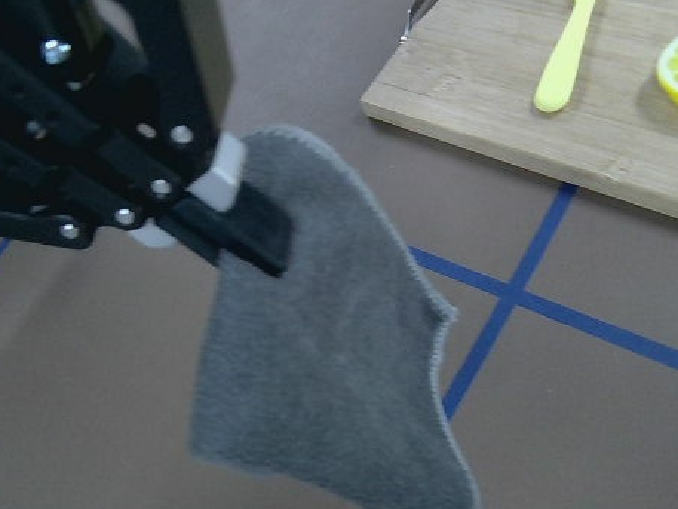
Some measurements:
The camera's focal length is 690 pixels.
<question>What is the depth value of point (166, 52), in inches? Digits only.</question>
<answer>5.9</answer>
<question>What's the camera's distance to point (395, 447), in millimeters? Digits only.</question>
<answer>237</answer>
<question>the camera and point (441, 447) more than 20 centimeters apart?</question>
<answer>Yes</answer>
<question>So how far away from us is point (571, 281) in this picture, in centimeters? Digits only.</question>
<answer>40.1</answer>
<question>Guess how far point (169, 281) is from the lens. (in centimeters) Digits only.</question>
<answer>49.6</answer>
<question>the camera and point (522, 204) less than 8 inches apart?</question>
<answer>No</answer>
